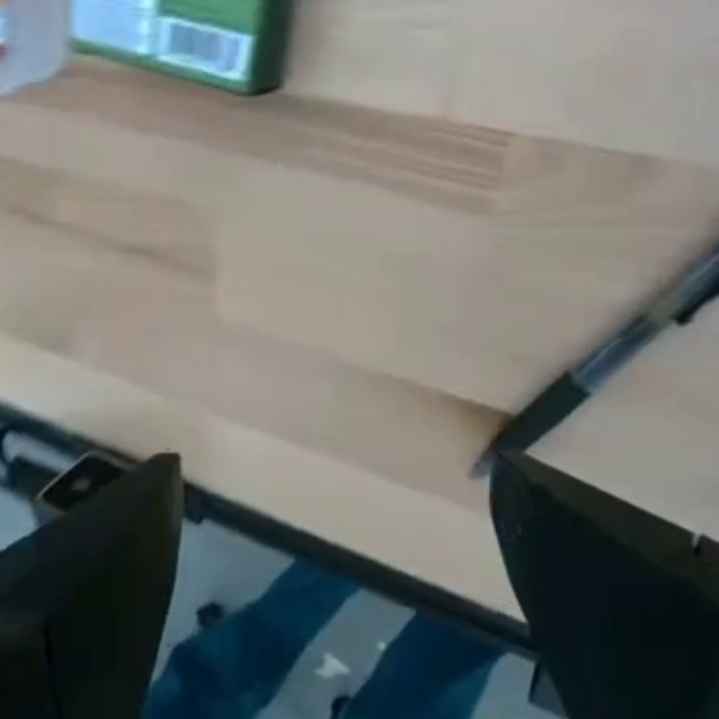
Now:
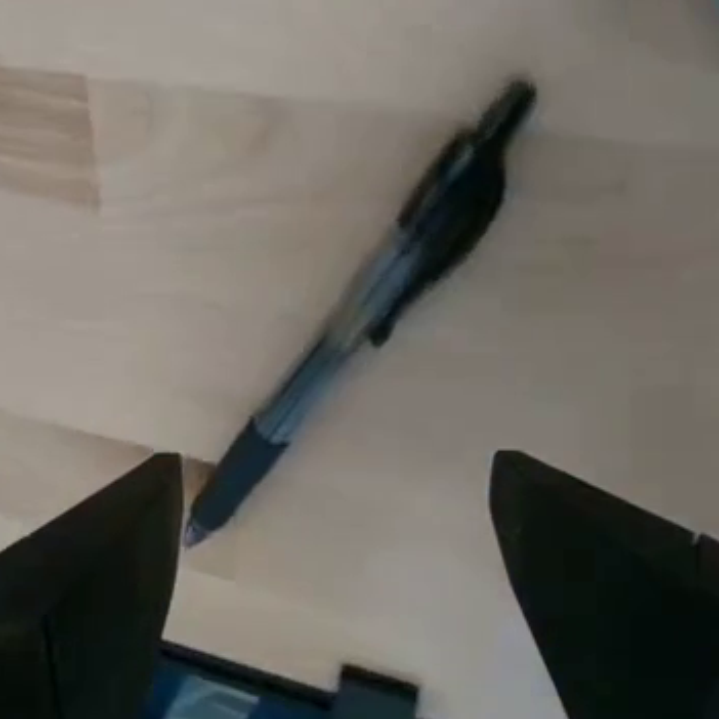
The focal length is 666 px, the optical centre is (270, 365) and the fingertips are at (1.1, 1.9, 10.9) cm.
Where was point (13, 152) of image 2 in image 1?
[436, 176]
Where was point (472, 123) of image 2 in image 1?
out of view
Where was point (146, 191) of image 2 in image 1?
[529, 209]
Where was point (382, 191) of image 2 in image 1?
[708, 222]
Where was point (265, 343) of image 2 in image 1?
[586, 321]
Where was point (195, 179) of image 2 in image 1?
[570, 204]
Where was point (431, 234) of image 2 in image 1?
out of view
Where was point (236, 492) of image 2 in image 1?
[535, 431]
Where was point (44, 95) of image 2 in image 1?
[477, 141]
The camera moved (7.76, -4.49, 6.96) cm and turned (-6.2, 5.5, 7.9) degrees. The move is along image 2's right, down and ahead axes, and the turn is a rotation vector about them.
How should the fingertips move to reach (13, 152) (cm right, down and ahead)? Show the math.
Match in image 1: (436, 176)
Lens distortion: small
Corrected for the turn = (436, 176) rotated by (6.2, -5.5, -7.9) degrees = (342, 82)
Shift in x = 342 − 13 = 329 px
Pixels from centre = 342 − 270 = 72 px
Depth = (focal length × move right − pixels from centre × move ahead) / shift = (666 × 7.76 − 72 × 6.96) / 329 = (5168.16 − 501.12) / 329 = 4667.04 / 329 = 14.2 cm
Right of the camera = (x − centre x) × depth / focal length = (13 − 270) × 14.2 / 666 = -5.5 cm
Down from the camera = (y − centre y) × depth / focal length = (152 − 365) × 14.2 / 666 = -4.5 cm
Offset = (right, down, depth) − fingertips = (-5.5, -4.5, 14.2) − (1.1, 1.9, 10.9) = (-6.6, -6.4, 3.3) cm
Would the fingertips close on that exact spot? no
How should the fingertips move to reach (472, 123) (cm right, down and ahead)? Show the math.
Match in image 1: out of view, so can't triangulate
Estimated depth ≈ 11.1 cm
Right of the camera = (x − centre x) × depth / focal length = (472 − 270) × 11.1 / 666 = 3.4 cm
Down from the camera = (y − centre y) × depth / focal length = (123 − 365) × 11.1 / 666 = -4.0 cm
Offset = (right, down, depth) − fingertips = (3.4, -4.0, 11.1) − (1.1, 1.9, 10.9) = (2.3, -5.9, 0.2) cm
Would the fingertips close on that exact spot? no
